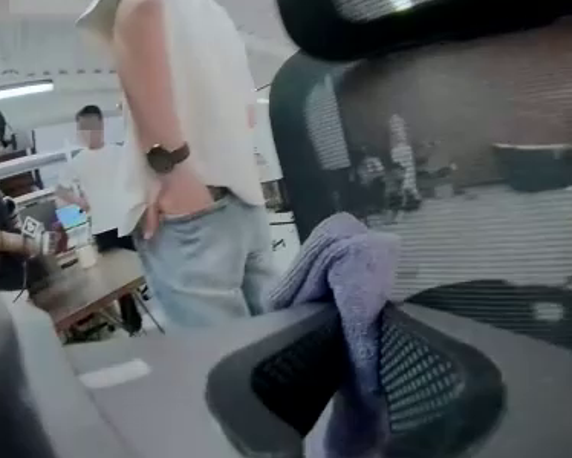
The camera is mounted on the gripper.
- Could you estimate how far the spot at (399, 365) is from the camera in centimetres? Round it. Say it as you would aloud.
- Seven centimetres.
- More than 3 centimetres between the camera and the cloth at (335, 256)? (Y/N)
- Y.
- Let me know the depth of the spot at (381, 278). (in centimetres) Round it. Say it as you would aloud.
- Seven centimetres.
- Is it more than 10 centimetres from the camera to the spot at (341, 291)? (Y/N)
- N.
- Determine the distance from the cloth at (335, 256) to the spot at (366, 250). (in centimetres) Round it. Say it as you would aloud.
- One centimetre.
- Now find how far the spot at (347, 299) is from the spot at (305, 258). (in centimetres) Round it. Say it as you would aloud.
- Two centimetres.
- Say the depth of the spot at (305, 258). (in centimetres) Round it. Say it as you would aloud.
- Eight centimetres.
